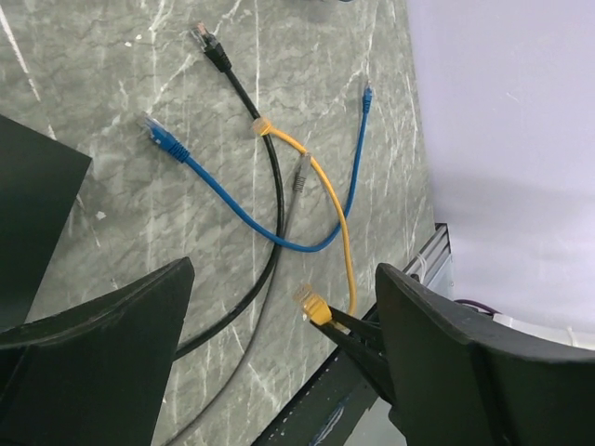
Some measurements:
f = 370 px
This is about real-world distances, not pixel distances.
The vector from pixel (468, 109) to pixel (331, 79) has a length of 13.6 inches.
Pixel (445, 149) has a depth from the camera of 27.8 inches.
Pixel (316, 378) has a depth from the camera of 16.9 inches.
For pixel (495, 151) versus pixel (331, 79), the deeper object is pixel (495, 151).
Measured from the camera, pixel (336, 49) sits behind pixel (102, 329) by 14.5 inches.
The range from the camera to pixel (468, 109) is 25.8 inches.
